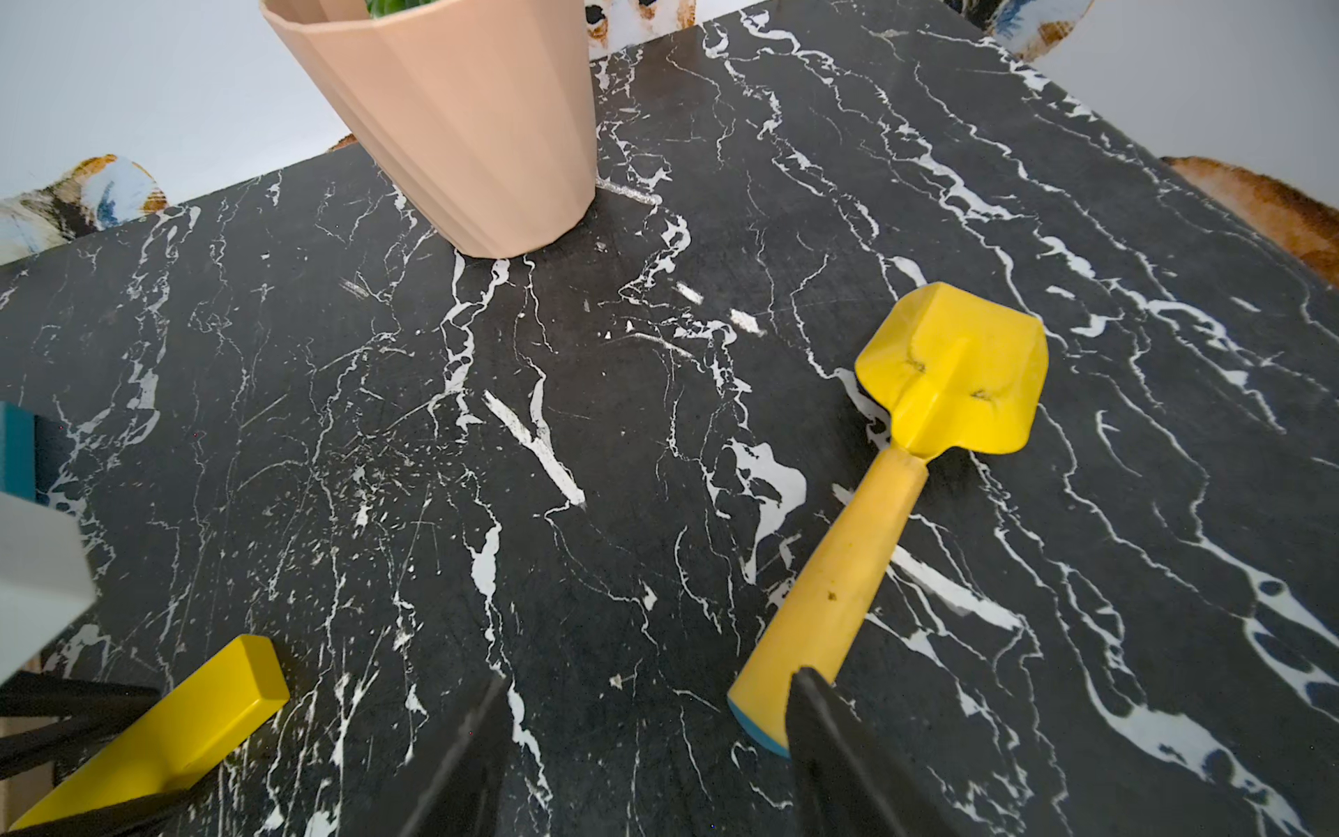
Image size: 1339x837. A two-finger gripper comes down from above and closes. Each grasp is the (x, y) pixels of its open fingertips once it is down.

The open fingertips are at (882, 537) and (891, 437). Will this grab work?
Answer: No

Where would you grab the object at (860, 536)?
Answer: [[838, 457], [939, 515]]

